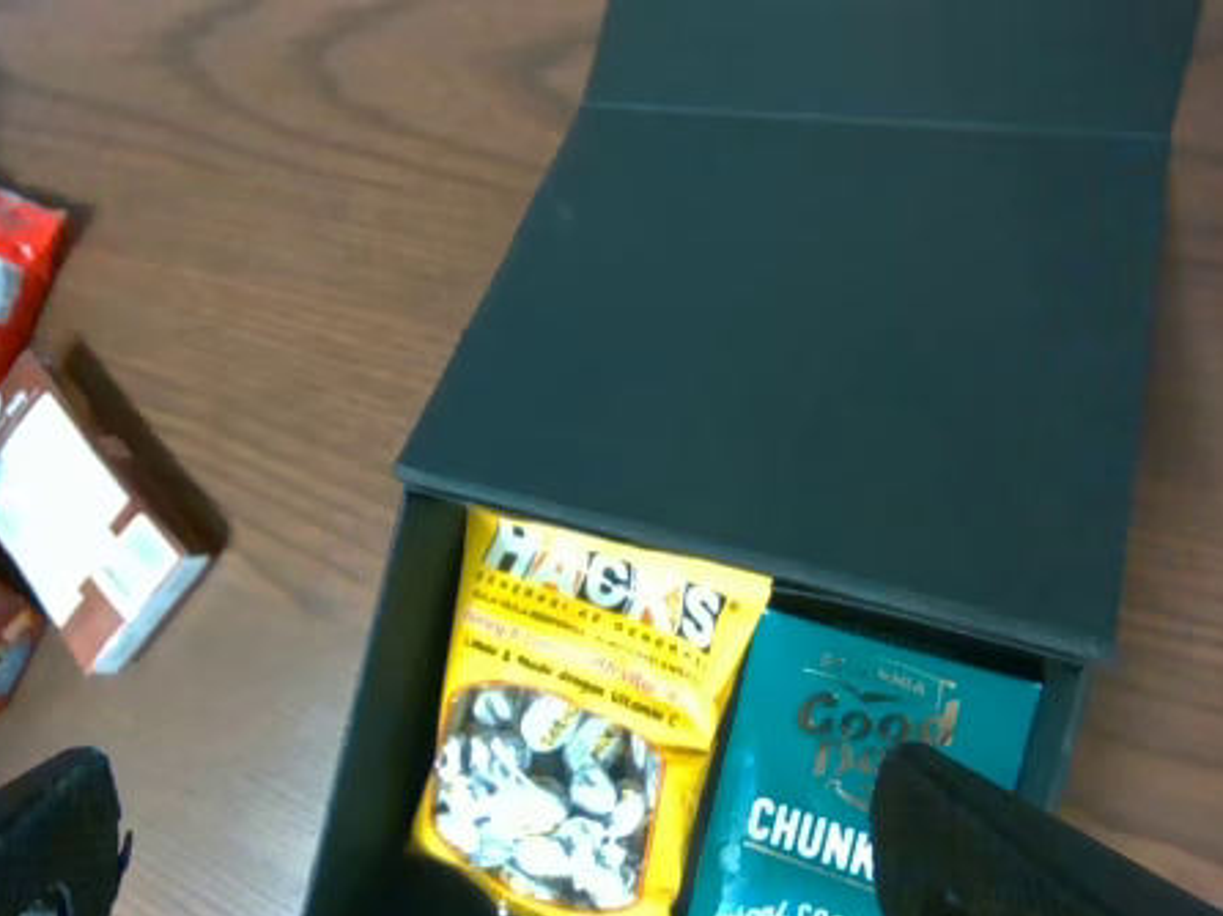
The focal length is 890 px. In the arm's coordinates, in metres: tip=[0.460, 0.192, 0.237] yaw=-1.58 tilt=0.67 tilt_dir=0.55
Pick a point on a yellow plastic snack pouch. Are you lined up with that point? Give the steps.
Yellow plastic snack pouch: at (604, 626)
Spot straight below the gripper: (737, 675)
Offset right in the image ~ -0.045 m
Offset up in the image ~ 0.015 m
Image right, in the arm's axes = (cos(yaw), sin(yaw)) = (cos(-1.58), sin(-1.58)) = (-0.009, -1.000)
Image up, in the arm's axes = (-sin(yaw), cos(yaw)) = (1.000, -0.009)
Move = offset right * image right + offset up * image up = -0.045 * (-0.009, -1.000) + 0.015 * (1.000, -0.009) = (0.015, 0.045) m
Target = tip + move = (0.460, 0.192) + (0.015, 0.045) = (0.475, 0.237) m
Distance to move = sqrt(0.015**2 + 0.045**2) = 0.047 m
Lined up (within 0.02 m)? 0.047 >= 0.02, so no
